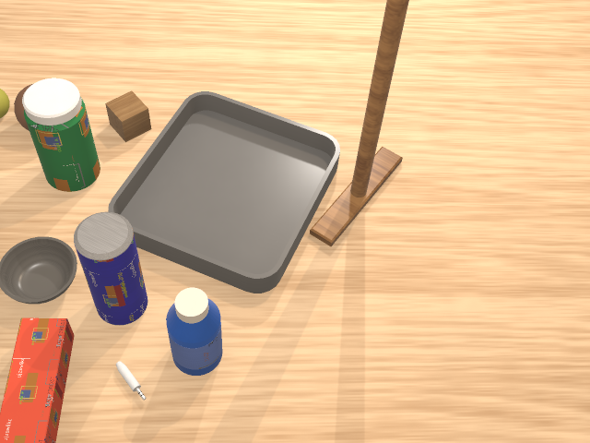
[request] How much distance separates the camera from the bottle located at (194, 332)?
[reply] 26.5 inches
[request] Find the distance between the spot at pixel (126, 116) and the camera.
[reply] 34.7 inches
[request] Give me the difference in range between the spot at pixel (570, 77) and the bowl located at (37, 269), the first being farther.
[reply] 9.1 inches
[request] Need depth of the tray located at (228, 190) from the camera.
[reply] 34.2 inches
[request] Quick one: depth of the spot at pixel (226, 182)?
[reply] 34.5 inches
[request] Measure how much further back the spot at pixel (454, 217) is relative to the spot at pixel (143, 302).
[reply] 4.5 inches
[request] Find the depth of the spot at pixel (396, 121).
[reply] 37.6 inches
